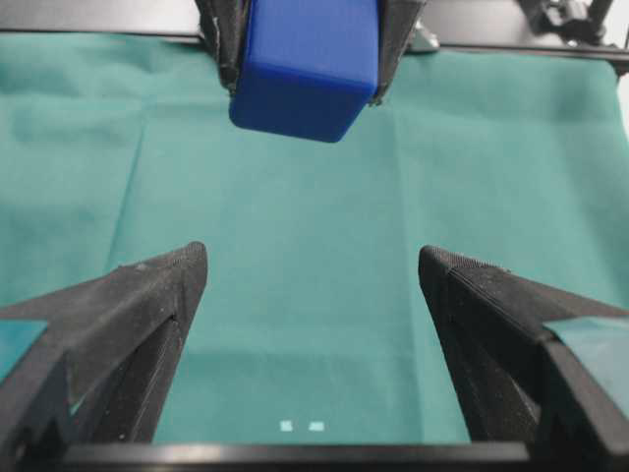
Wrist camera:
**Question:** I need the actual distance from the block at 307,64 to pixel 541,381, not the on-screen one.
[A] 44.8 centimeters
[B] 16.0 centimeters
[C] 26.8 centimeters
[D] 9.6 centimeters
**Answer:** D

**Question:** How far away does the block at 307,64 sit from the point where this was shot?
[A] 15.8 centimeters
[B] 9.8 centimeters
**Answer:** A

**Question:** How far is pixel 509,109 from where the picture was taken?
[A] 121.8 centimeters
[B] 242.7 centimeters
[C] 483.7 centimeters
[D] 61.1 centimeters
**Answer:** D

**Question:** Range to pixel 541,381?
[A] 9.8 centimeters
[B] 18.1 centimeters
**Answer:** A

**Question:** What is the true 3D distance from pixel 440,94 to pixel 474,70?
[A] 5.0 centimeters
[B] 23.4 centimeters
[C] 10.9 centimeters
**Answer:** A

